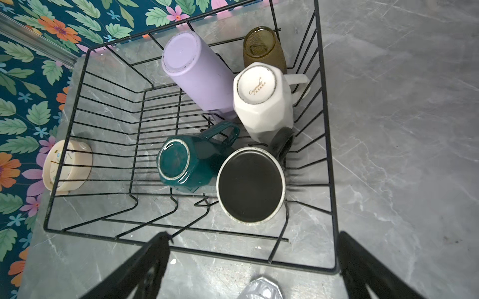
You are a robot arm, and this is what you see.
**Question:** Seen through the front of a slide of this image, which side holds the dish rack at (160, 105), left or right?
**Answer:** Left

**Question:** Would tapping the dish rack at (160, 105) from the right move it closer to the middle of the image?
**Answer:** No

